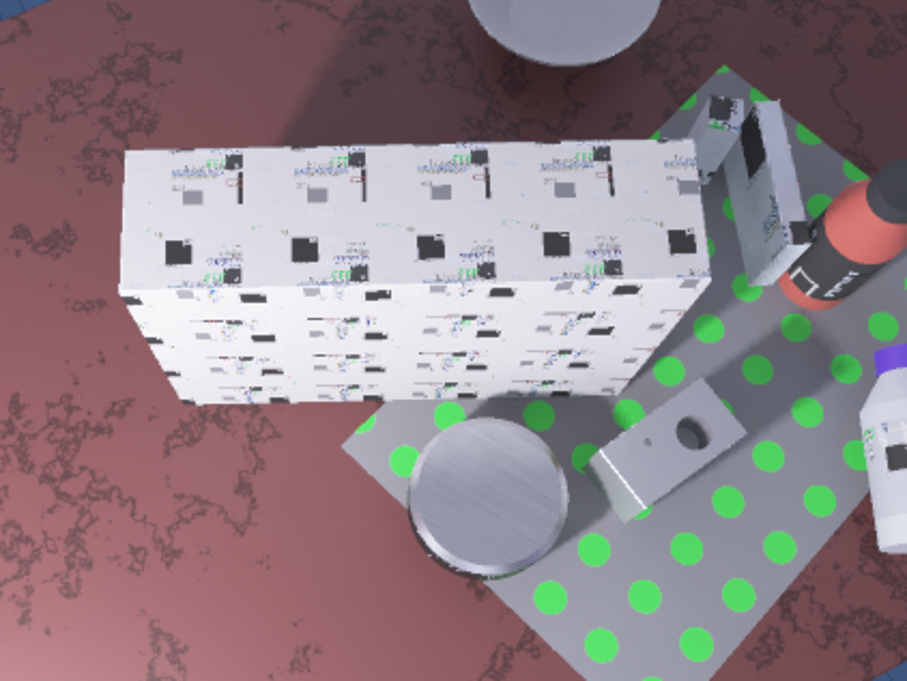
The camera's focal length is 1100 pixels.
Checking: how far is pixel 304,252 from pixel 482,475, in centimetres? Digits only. 18
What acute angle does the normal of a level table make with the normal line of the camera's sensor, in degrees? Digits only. 19
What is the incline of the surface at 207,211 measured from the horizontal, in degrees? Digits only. 0
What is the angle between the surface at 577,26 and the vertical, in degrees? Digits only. 90
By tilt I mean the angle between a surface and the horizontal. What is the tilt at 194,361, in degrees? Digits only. 90
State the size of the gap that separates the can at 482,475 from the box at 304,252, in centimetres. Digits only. 2
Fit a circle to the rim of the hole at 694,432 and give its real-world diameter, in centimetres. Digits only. 2
